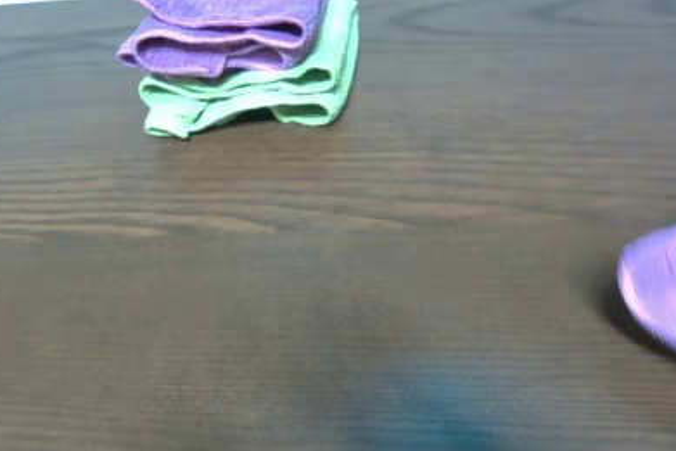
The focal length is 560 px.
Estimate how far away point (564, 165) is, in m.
0.327
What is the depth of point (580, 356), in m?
0.244
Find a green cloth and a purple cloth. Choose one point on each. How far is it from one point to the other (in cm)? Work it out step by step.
Green cloth: pixel (303, 92), depth ~ 36.0 cm
Purple cloth: pixel (206, 35), depth ~ 34.6 cm
Difference in the image plane ~ 6.8 cm
Depth difference = 36.0 - 34.6 = 1.4 cm
Distance = sqrt(difference in the image plane**2 + depth difference**2) = sqrt(6.8**2 + 1.4**2) = 6.9 cm
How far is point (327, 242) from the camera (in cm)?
30.3
